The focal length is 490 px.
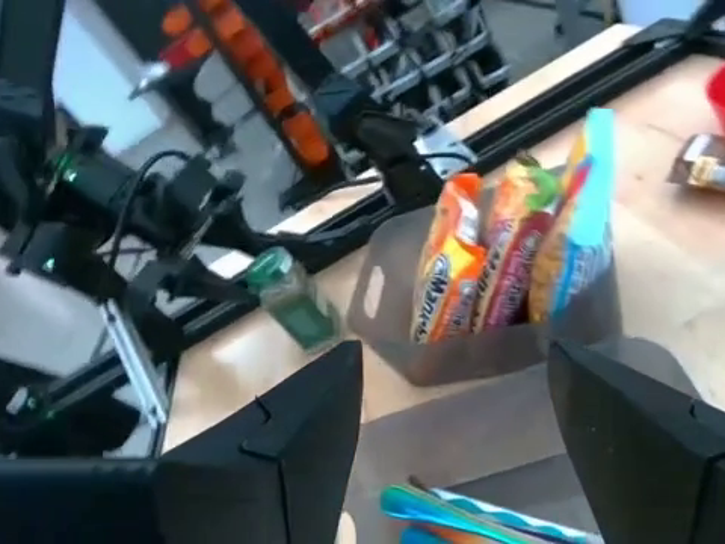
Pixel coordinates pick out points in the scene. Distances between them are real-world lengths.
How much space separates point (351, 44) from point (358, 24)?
0.080m

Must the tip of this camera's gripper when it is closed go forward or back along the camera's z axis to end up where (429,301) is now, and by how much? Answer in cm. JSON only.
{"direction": "forward", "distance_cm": 24.6}

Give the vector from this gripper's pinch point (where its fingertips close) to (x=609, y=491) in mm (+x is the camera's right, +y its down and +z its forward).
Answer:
(20, 17, -31)

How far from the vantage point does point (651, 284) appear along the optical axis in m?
0.349

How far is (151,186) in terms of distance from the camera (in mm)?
481

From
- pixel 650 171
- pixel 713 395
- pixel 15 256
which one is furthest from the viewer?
pixel 15 256

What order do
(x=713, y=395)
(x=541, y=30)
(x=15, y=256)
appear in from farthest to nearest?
(x=541, y=30) > (x=15, y=256) > (x=713, y=395)

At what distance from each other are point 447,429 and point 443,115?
2.033 m

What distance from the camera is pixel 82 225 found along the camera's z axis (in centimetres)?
51.9

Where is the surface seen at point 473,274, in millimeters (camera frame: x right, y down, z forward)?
(73, 1, 317)

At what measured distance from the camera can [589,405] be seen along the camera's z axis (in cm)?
8.2

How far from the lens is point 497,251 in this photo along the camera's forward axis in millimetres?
319

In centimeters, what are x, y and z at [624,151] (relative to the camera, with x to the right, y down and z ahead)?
(26.7, -12.2, 47.4)

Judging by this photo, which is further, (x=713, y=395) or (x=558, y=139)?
(x=558, y=139)

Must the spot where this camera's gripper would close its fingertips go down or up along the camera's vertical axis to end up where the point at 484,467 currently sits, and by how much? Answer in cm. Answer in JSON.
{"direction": "down", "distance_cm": 11.1}

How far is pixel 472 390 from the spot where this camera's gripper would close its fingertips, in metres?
0.228

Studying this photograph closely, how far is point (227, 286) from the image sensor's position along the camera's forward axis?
0.497 meters

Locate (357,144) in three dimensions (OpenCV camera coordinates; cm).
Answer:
(-0.4, -13.6, 52.6)

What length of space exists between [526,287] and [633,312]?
0.090 meters

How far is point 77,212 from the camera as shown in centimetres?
50.3

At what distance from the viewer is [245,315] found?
0.630m

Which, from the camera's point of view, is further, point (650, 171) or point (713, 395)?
point (650, 171)

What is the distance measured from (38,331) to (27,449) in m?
3.234

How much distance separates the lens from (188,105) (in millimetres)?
3588

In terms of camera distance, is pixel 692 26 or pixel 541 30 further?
pixel 541 30

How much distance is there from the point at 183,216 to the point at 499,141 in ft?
1.248

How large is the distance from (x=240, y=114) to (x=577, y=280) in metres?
2.545
